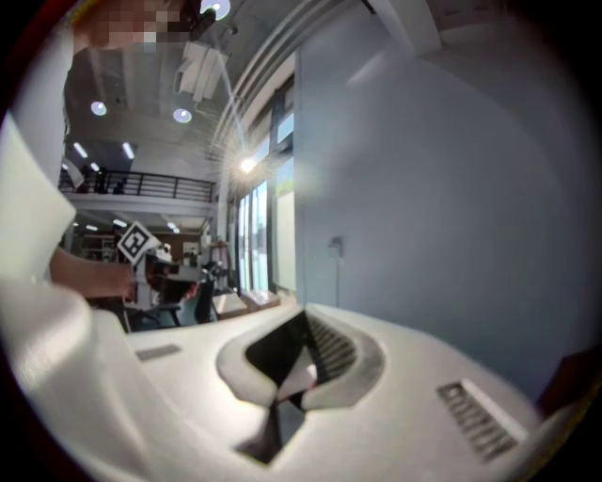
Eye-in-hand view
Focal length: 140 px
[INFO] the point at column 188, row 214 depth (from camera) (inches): 166.1
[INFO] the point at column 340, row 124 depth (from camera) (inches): 31.9
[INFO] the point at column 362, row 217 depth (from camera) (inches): 28.1
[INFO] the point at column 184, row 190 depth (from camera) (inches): 168.1
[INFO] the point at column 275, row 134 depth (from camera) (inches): 80.4
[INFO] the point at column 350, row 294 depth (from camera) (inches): 29.2
